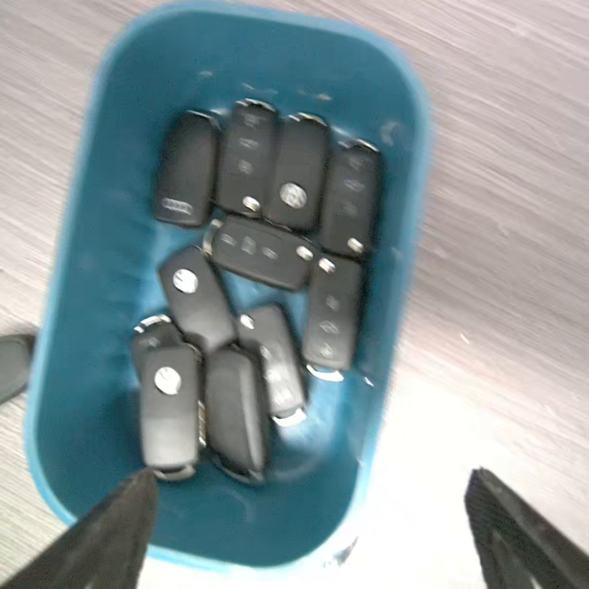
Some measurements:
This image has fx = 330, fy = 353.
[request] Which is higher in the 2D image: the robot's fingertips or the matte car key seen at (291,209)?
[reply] In the 2D image, the matte car key seen at (291,209) appears higher than the robot's fingertips.
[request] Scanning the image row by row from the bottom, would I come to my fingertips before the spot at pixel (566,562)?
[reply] No.
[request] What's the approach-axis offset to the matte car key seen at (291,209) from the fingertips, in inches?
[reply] I'd say 5.4 inches.
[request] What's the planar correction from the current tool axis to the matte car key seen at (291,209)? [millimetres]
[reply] You'd move 21 millimetres to the left and 42 millimetres up.
